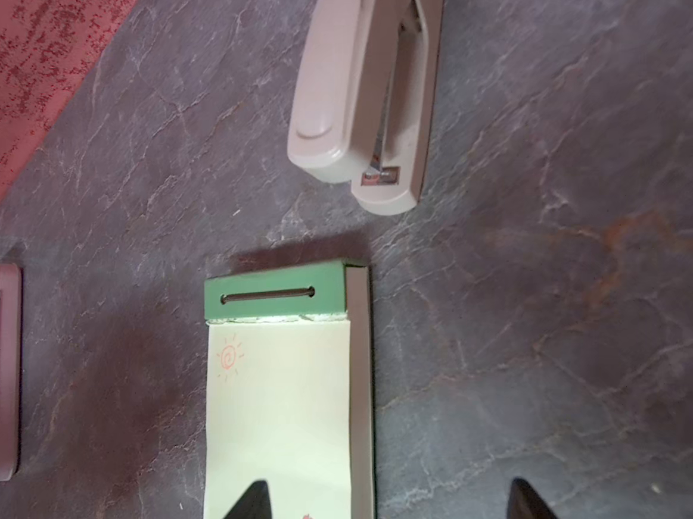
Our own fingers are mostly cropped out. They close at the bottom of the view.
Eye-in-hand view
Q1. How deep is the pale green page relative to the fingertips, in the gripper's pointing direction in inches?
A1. 3.1

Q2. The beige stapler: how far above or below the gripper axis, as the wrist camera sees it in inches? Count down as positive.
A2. -3.2

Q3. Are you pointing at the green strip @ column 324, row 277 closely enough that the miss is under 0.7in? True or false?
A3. False.

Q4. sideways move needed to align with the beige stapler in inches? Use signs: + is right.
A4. -0.3

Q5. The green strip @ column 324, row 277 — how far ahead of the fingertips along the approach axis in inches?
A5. 3.1

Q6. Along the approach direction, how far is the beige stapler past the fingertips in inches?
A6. 2.8

